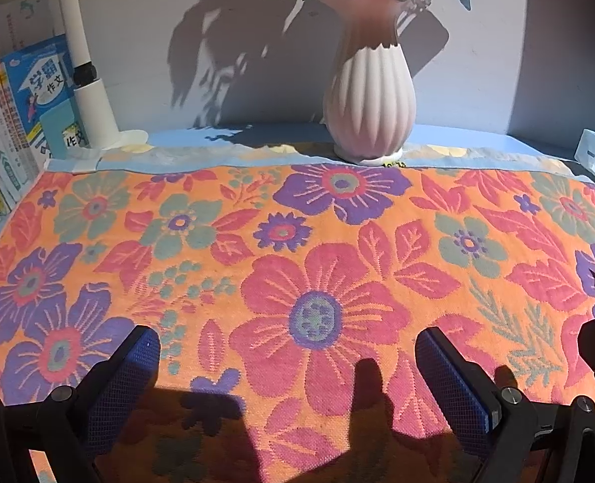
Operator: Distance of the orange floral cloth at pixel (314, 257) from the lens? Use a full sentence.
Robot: The distance from the camera to the orange floral cloth at pixel (314, 257) is 0.194m.
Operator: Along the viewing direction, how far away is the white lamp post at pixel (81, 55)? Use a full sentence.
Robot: The range from the camera to the white lamp post at pixel (81, 55) is 0.276m.
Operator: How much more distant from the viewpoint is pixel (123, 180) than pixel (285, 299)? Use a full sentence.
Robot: Measured from the camera, pixel (123, 180) sits behind pixel (285, 299) by 0.108m.
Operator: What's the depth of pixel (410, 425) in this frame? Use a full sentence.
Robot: Looking through the camera, pixel (410, 425) is about 0.112m away.
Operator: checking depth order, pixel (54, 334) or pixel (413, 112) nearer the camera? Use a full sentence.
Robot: Depth-wise, of pixel (54, 334) and pixel (413, 112), the nearer is pixel (54, 334).
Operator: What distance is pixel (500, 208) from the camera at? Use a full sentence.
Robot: The camera's distance to pixel (500, 208) comes out to 0.222m.
